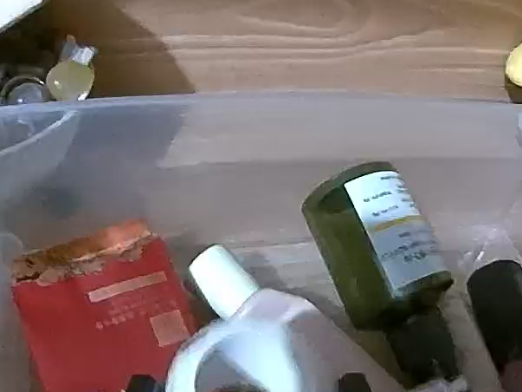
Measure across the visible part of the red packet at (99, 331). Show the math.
Real size: about 5.5 cm
Edge pixels: (31, 355), (189, 302)
Apparent size = sqrt((189 - 31)^2 + (355 - 302)^2) = 167 px
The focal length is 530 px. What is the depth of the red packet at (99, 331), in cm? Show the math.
Depth = focal length * real size / apparent size = 530 * 5.5 / 167 = 17.5 cm
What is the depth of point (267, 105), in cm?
17.8
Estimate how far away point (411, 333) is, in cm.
18.1
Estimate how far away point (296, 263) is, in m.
0.227
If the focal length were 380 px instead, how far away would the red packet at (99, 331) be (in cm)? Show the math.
Depth = focal length * real size / apparent size = 380 * 5.5 / 167 = 12.5 cm
